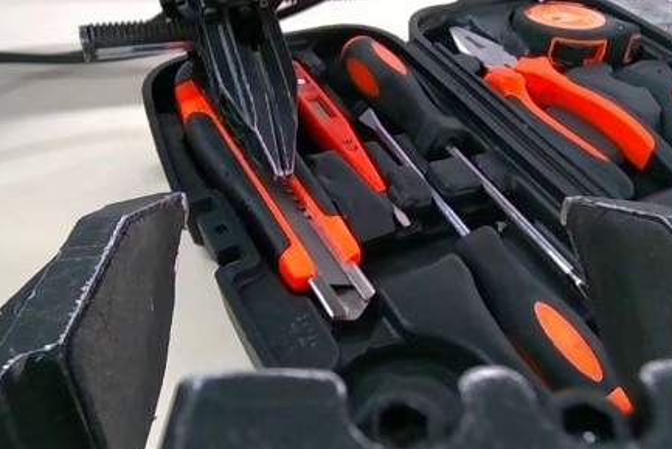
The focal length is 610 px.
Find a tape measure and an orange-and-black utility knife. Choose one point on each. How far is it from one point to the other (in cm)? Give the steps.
Tape measure: pixel (571, 34), depth ≈ 32.9 cm
Orange-and-black utility knife: pixel (531, 81), depth ≈ 30.7 cm
Gap in the image plane ≈ 4.2 cm
Depth gap = 32.9 - 30.7 = 2.2 cm
Distance = sqrt(gap in the image plane^2 + depth gap^2) = sqrt(4.2^2 + 2.2^2) = 4.7 cm
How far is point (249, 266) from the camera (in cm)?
20.6
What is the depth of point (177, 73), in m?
0.269
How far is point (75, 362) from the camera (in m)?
0.059
